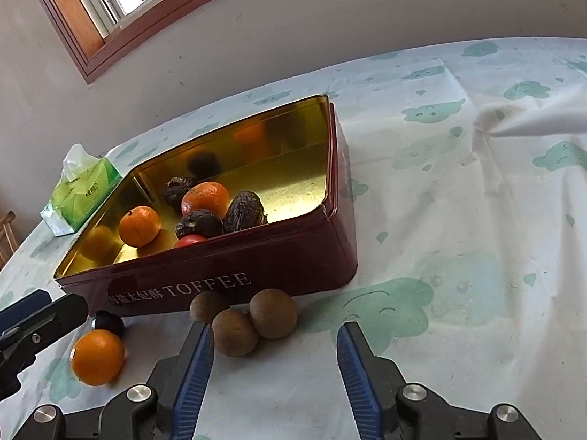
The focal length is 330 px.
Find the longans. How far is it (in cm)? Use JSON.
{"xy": [236, 332], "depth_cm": 16.0}
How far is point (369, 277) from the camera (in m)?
0.171
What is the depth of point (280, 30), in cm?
58.5
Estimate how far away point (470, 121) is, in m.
0.218
